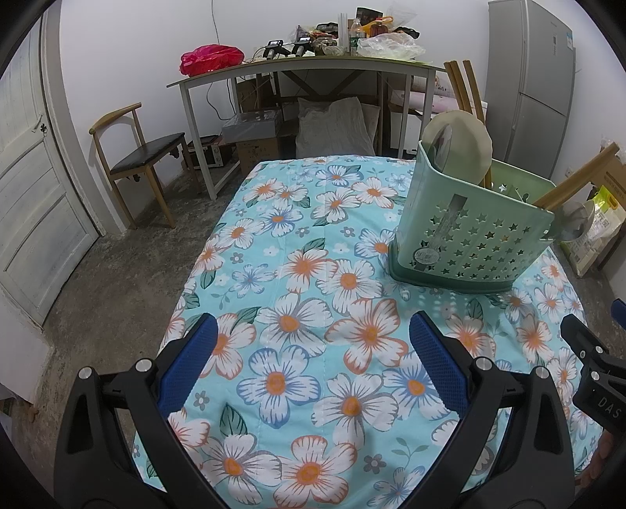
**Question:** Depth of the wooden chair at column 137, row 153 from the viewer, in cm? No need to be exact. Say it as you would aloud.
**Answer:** Ninety-nine centimetres.

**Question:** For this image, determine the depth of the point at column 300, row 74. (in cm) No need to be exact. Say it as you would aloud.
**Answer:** One hundred fifty centimetres.

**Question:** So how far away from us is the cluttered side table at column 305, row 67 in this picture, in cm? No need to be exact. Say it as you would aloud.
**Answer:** Seventy-four centimetres.

